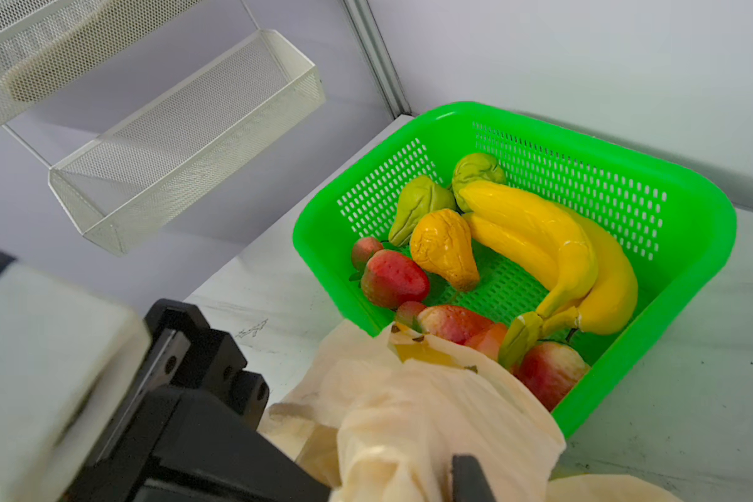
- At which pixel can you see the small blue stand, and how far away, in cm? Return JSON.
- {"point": null, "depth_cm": null}
- Locate the green basket with one point. Return JSON.
- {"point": [694, 237]}
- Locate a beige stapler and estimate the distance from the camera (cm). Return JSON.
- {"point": null, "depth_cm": null}
